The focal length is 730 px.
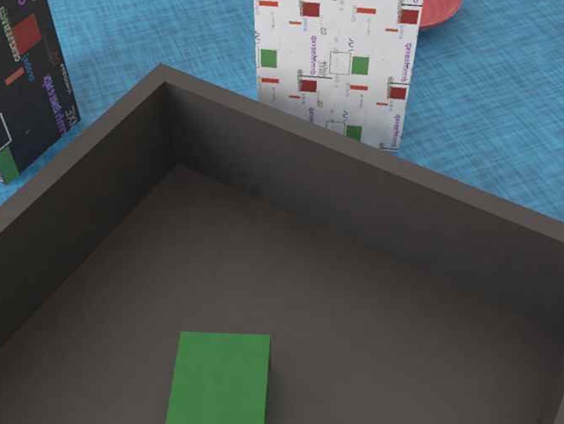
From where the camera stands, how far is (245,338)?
38.1 centimetres

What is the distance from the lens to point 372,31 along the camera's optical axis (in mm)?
442

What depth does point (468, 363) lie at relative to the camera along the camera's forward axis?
404mm

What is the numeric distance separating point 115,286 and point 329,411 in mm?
148

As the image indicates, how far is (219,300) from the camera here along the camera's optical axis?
43.2 cm

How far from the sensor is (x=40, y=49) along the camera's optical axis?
1.553ft

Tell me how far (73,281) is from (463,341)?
0.761 ft

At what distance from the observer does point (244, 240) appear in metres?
0.46

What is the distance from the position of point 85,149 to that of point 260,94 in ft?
0.43

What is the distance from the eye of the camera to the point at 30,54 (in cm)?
46.7

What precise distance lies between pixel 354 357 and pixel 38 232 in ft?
0.61

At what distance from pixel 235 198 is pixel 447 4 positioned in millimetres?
271

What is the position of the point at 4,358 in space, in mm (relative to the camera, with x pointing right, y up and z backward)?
(-153, -81, -408)

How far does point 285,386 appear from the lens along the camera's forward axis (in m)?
0.40

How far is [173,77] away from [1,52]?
104 millimetres

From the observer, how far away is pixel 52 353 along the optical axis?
1.344 feet

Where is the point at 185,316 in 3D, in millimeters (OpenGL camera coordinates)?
(-56, -61, -425)

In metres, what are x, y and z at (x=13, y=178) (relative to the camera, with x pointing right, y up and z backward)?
(-0.181, 0.023, -0.498)
